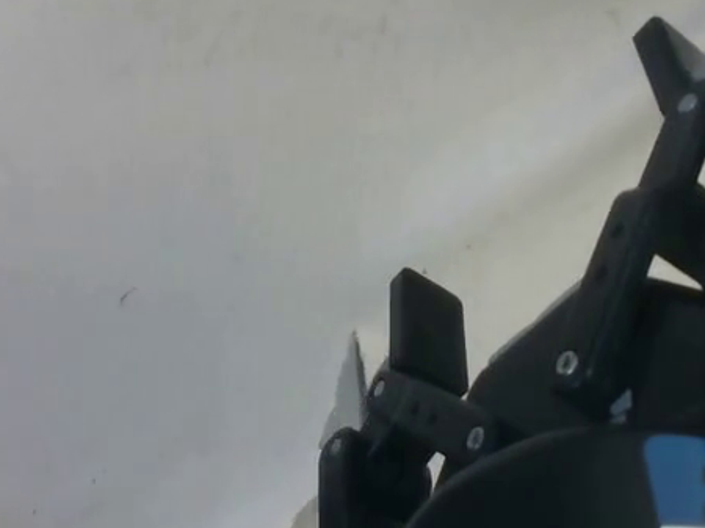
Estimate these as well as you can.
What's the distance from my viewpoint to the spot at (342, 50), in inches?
About 21.9 in from the camera.
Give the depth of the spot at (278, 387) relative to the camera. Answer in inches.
It's about 27.0 in away.
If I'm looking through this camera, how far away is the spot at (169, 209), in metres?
I'd say 0.609 m.
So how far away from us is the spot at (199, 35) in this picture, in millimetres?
Roughly 551 mm.
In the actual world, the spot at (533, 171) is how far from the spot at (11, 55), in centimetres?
That's roughly 31.2 cm.
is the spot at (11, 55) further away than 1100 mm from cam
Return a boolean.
false
